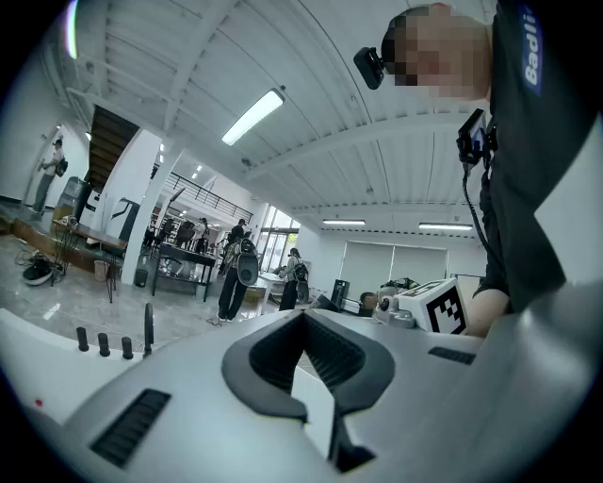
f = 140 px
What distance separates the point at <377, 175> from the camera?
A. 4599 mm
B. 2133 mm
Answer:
B.
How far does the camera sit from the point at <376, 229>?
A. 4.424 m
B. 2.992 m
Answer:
A.
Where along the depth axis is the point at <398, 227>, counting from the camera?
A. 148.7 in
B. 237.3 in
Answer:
A.
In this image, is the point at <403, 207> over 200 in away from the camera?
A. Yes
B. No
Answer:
B.
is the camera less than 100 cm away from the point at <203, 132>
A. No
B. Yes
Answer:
A.
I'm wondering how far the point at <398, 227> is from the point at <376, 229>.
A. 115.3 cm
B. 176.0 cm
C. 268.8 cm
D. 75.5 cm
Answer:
D.
